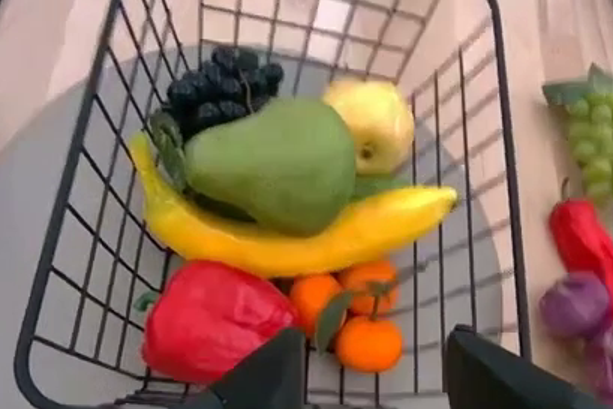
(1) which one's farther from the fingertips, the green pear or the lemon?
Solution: the lemon
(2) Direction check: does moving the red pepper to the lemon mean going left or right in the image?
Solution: right
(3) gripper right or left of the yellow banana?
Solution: right
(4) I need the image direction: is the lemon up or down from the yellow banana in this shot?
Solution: up
